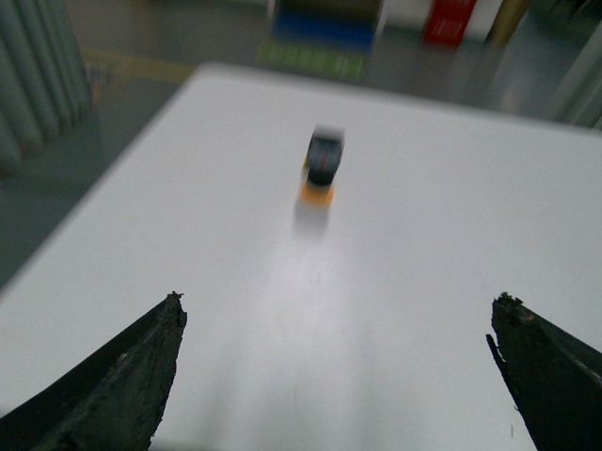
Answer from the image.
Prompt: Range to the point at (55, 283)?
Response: The distance between the lens and the point at (55, 283) is 34.8 cm.

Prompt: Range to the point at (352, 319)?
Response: The distance between the lens and the point at (352, 319) is 34.1 cm.

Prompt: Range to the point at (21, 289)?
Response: The distance between the lens and the point at (21, 289) is 33.8 cm.

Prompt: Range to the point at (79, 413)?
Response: The distance between the lens and the point at (79, 413) is 6.0 cm.

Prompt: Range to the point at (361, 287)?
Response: The distance between the lens and the point at (361, 287) is 37.6 cm.

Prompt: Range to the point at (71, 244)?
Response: The distance between the lens and the point at (71, 244) is 39.0 cm.

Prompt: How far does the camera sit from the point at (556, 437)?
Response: Along the camera's viewing axis, the point at (556, 437) is 7.8 cm out.

